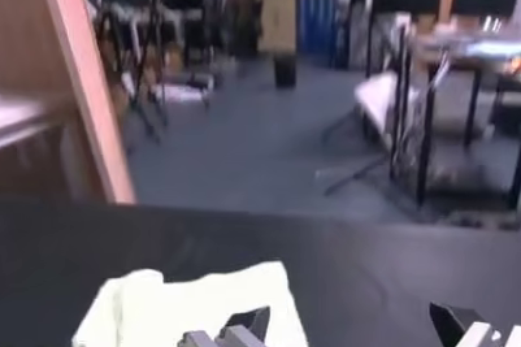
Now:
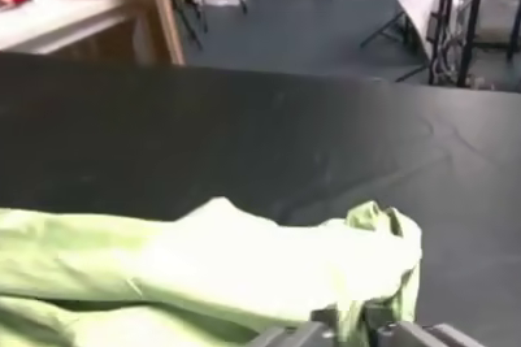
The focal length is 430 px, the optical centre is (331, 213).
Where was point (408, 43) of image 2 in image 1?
[368, 134]
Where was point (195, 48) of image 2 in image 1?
[153, 144]
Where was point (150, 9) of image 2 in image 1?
[77, 117]
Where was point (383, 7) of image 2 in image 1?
[343, 98]
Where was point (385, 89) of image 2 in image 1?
[325, 229]
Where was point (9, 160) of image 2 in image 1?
out of view
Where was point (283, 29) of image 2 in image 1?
[245, 122]
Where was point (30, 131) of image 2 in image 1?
out of view
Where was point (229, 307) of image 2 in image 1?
out of view
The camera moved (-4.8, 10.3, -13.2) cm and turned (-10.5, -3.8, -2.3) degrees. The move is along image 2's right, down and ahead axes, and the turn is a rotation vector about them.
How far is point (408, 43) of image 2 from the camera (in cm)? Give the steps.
Match in image 1: (368, 134)
Lens distortion: small
With the camera's turn undone = (368, 134) rotated by (10.5, 3.8, 2.3) degrees = (405, 50)
Disparity in y = 50 - 43 = 7 px, too small to triangulate
Depth: about 339.1 cm
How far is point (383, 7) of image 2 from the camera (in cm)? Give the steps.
Match in image 1: (343, 98)
Lens distortion: small
With the camera's turn undone = (343, 98) rotated by (10.5, 3.8, 2.3) degrees = (380, 9)
Disparity in x = 380 - 383 = -3 px, too small to triangulate
Depth: about 439.6 cm
